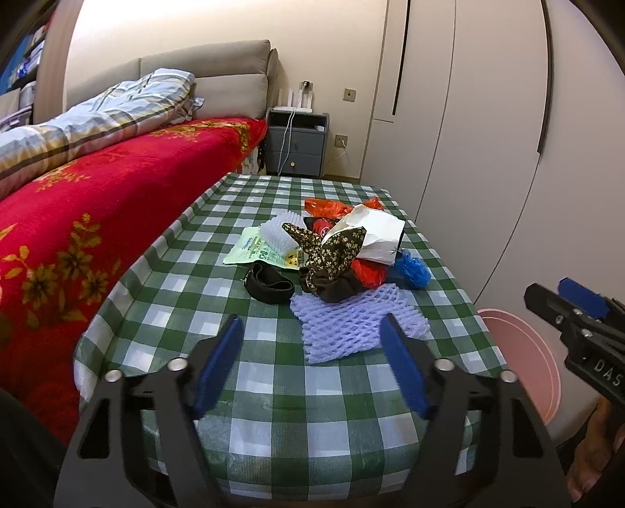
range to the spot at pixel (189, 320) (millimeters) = 227
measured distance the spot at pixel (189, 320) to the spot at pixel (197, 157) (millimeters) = 392
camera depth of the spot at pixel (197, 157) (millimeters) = 463
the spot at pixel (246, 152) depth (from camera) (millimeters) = 858
